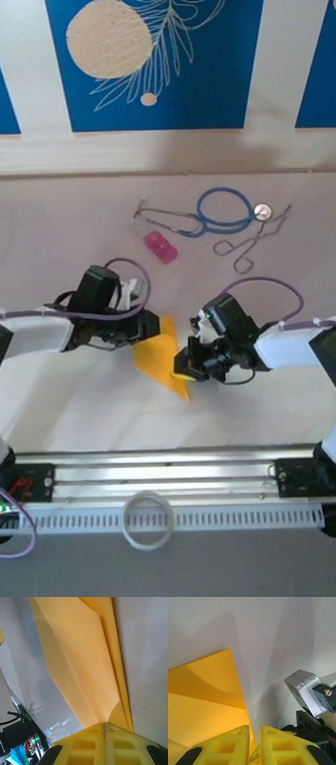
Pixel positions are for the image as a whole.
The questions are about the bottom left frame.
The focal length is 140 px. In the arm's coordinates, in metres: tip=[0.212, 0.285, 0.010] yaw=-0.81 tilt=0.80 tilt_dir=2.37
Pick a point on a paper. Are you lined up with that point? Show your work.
Paper: pixel (86, 667)
Where the gripper would land, going straight down: (107, 728)
Gap right in the picture ≈ -0.017 m
Gap up in the picture ≈ 0.041 m
Picture right, in the arm's axes = (cos(yaw), sin(yaw)) = (cos(-0.81), sin(-0.81)) = (0.689, -0.724)
Picture up, in the arm's axes = (-sin(yaw), cos(yaw)) = (0.724, 0.689)
Move = gap right × picture right + gap up × picture up = -0.017 × (0.689, -0.724) + 0.041 × (0.724, 0.689) = (0.018, 0.041) m
Goal = tip + move = (0.212, 0.285) + (0.018, 0.041) = (0.230, 0.326) m
Distance to move = √(0.018² + 0.041²) = 0.045 m
Lined up (within 0.02 m)? 0.045 ≥ 0.02, so no
